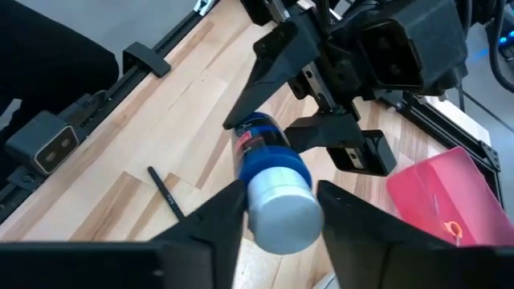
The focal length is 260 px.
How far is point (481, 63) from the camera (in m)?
3.436
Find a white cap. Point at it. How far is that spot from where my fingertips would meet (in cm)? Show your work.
Where the fingertips would meet: pixel (282, 189), depth ≈ 10.9 cm
White cap: pixel (284, 208), depth ≈ 8.8 cm
Ahead = object depth − fingertip depth = 8.8 − 10.9 = -2.1 cm
Right of the fingertips ≈ -0.1 cm
Down from the fingertips ≈ 0.3 cm
Straight-line distance = √(ahead² + right² + down²) = √((-2.1)² + (-0.1)² + 0.3²) = 2.1 cm
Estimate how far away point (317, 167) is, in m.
0.422
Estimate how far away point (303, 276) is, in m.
0.338
